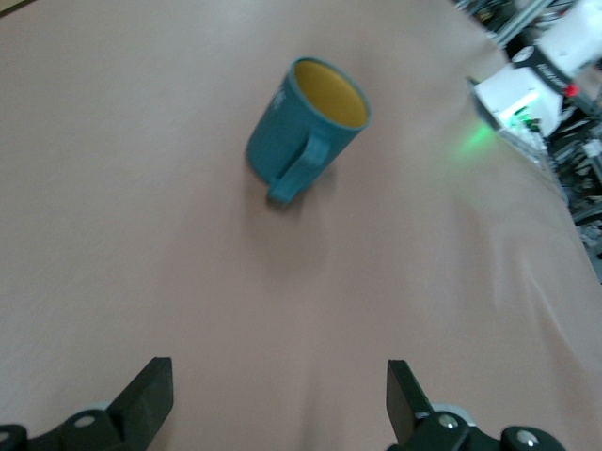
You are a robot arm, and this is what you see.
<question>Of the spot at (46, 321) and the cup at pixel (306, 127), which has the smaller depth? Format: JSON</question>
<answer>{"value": "spot at (46, 321)"}</answer>
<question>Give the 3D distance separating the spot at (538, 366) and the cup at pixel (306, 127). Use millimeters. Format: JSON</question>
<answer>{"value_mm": 386}</answer>
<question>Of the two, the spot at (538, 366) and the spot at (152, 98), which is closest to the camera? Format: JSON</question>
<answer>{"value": "spot at (152, 98)"}</answer>
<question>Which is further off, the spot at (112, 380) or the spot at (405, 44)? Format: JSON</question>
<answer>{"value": "spot at (405, 44)"}</answer>
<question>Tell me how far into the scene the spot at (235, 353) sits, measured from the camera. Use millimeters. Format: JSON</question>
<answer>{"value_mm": 246}</answer>
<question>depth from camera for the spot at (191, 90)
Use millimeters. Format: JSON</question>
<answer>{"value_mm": 355}</answer>
